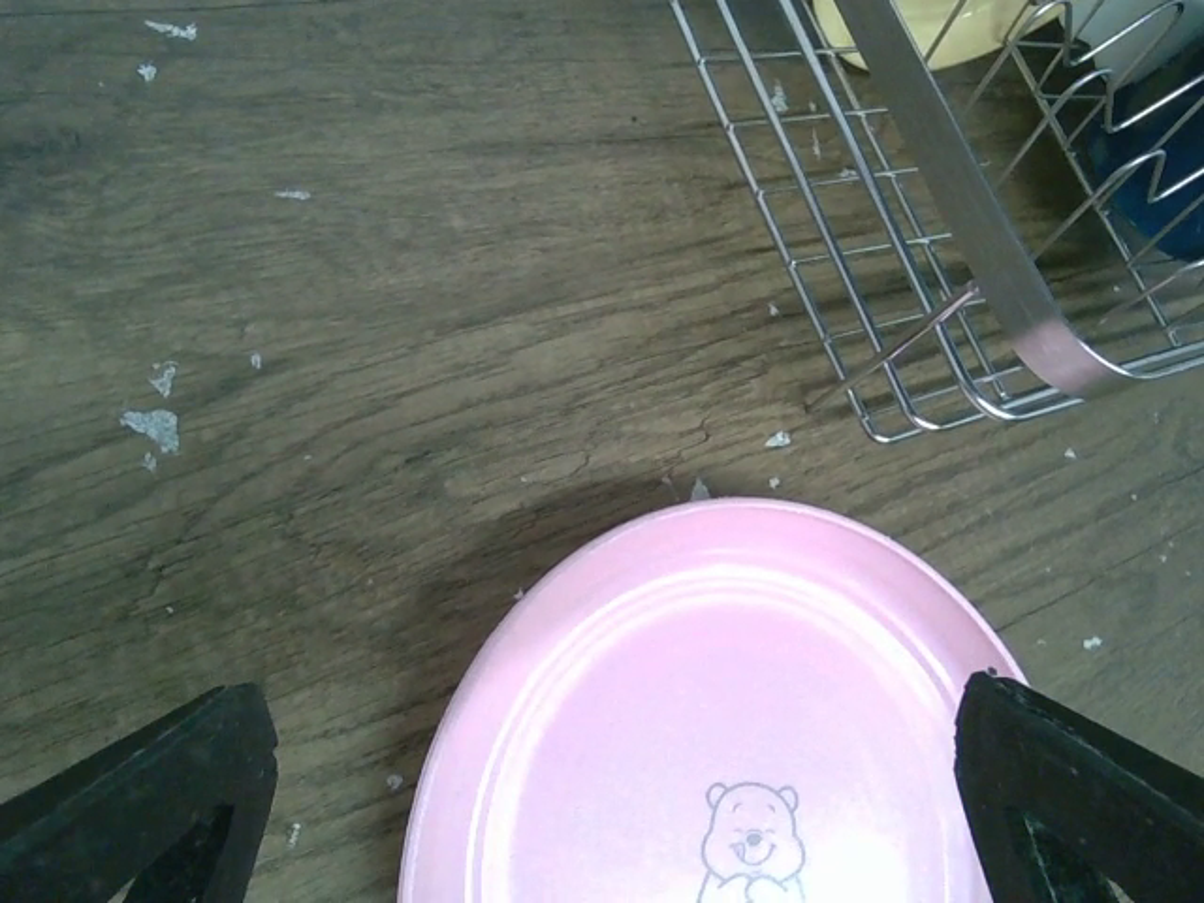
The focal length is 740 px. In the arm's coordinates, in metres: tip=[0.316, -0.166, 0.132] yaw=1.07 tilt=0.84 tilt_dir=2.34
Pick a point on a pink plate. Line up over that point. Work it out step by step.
Pink plate: pixel (708, 715)
Where the gripper would land: (491, 732)
Offset right in the image ≈ 0.067 m
Offset up in the image ≈ 0.004 m
Image right, in the arm's axes = (cos(yaw), sin(yaw)) = (cos(1.07), sin(1.07)) = (0.480, 0.877)
Image up, in the arm's axes = (-sin(yaw), cos(yaw)) = (-0.877, 0.480)
Move = offset right × image right + offset up × image up = 0.067 × (0.480, 0.877) + 0.004 × (-0.877, 0.480) = (0.029, 0.061) m
Target = tip + move = (0.316, -0.166) + (0.029, 0.061) = (0.345, -0.105) m
Length of the move = √(0.029² + 0.061²) = 0.068 m
Already lined up (within 0.02 m)? 0.068 ≥ 0.02, so no
